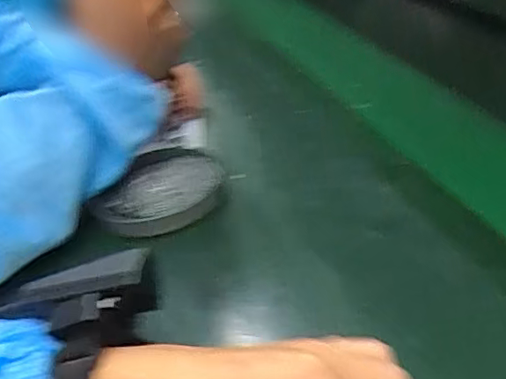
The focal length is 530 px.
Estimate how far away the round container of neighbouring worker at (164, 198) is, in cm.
49.1
